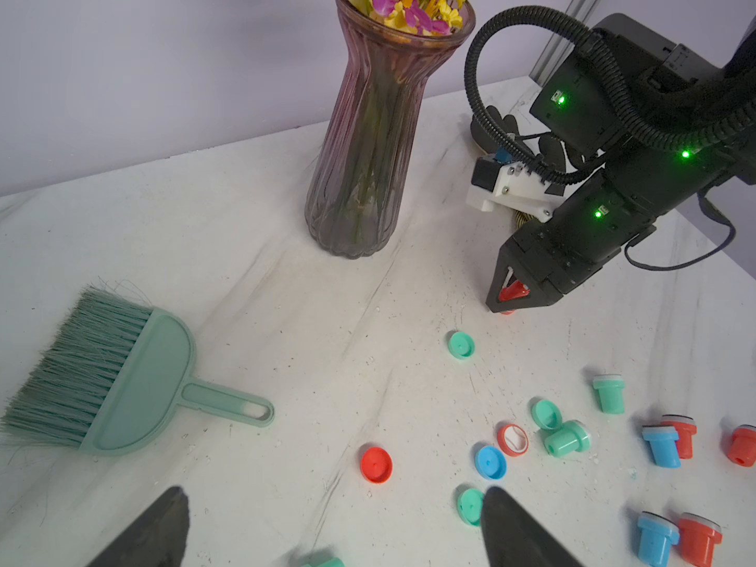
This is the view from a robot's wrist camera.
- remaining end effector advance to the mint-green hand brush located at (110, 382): 168 millimetres
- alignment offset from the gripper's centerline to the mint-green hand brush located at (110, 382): left by 188 millimetres, then down by 92 millimetres
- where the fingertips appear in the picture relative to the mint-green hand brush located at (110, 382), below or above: below
